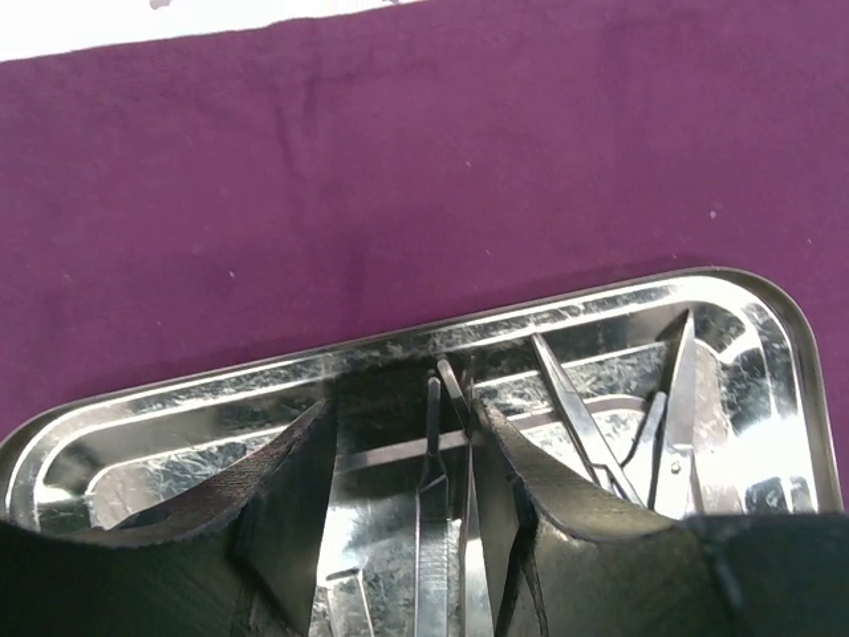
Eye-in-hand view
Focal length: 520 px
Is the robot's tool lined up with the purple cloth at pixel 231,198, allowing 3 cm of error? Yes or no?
no

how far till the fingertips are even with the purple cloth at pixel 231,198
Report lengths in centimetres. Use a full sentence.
The purple cloth at pixel 231,198 lies ahead of the gripper tips, along the gripper axis, by 4.9 cm.

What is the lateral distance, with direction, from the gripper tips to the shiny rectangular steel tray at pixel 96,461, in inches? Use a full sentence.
Compared with the fingertips, the shiny rectangular steel tray at pixel 96,461 sits off to the side by 3.7 in to the left.

